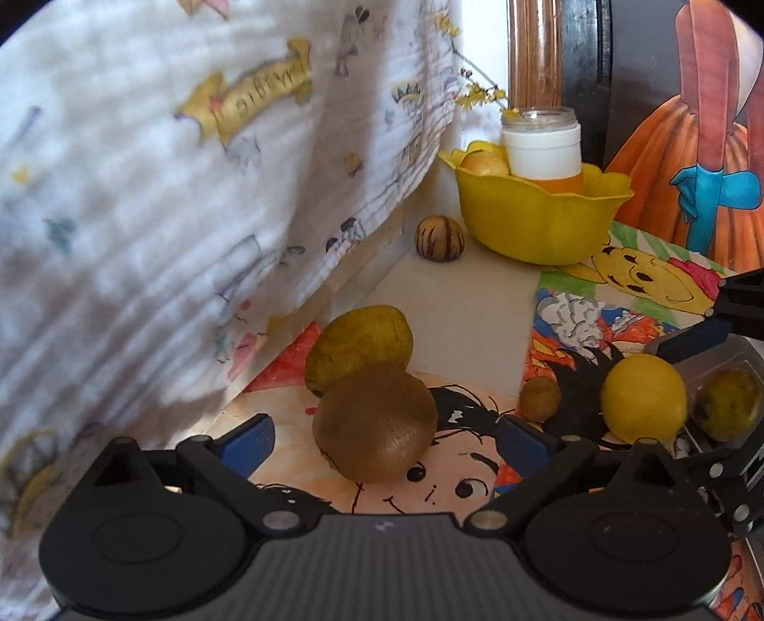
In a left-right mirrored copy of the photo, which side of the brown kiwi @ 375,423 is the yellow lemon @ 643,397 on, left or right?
left
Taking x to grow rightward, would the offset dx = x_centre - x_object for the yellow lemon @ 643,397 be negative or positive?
negative
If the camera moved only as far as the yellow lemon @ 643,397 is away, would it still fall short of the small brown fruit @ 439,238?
yes
